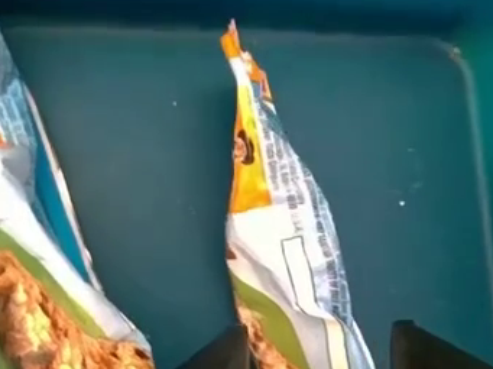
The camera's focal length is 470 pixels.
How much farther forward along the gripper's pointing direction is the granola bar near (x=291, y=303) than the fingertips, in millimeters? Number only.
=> 14
